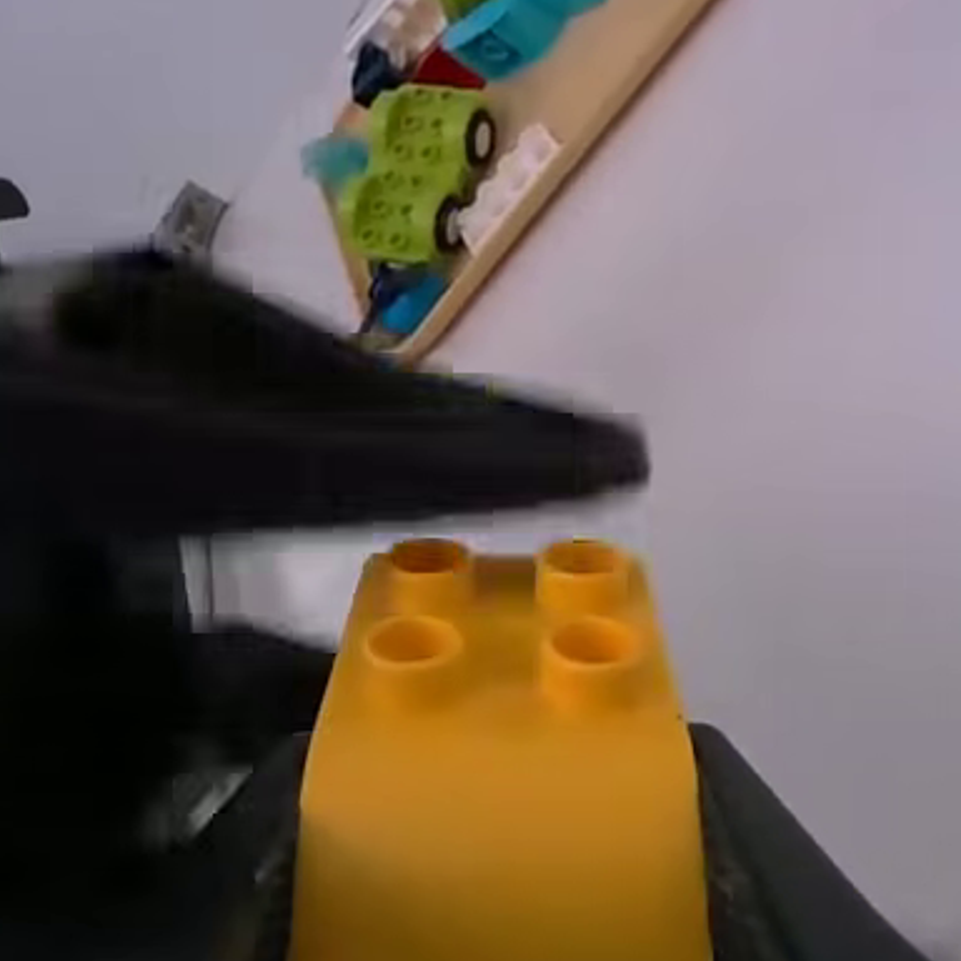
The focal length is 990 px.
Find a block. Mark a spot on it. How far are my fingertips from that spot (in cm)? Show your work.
Where the fingertips would meet: pixel (503, 784), depth ≈ 9.5 cm
Block: pixel (501, 852), depth ≈ 7.3 cm
Forward = object depth − fingertip depth = 7.3 − 9.5 = -2.2 cm
Right of the fingertips ≈ 0.0 cm
Down from the fingertips ≈ -0.3 cm
Distance = √(forward² + right² + down²) = √((-2.2)² + 0.0² + (-0.3)²) = 2.2 cm
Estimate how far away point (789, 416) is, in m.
0.300
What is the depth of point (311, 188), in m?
0.690
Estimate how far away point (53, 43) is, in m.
0.740
